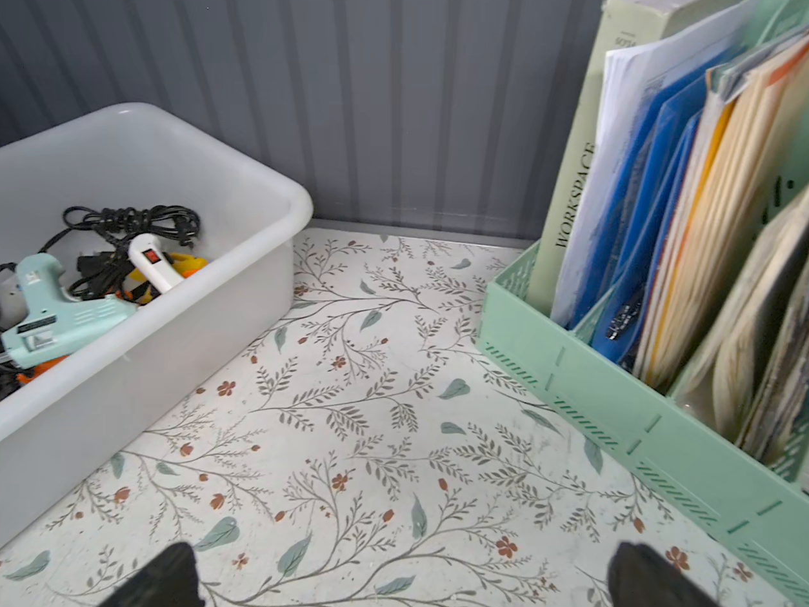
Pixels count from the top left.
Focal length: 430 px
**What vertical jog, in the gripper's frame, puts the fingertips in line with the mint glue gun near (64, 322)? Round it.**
Move the gripper 0.08 metres down.

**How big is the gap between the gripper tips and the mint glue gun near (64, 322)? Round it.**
It's 0.42 metres.

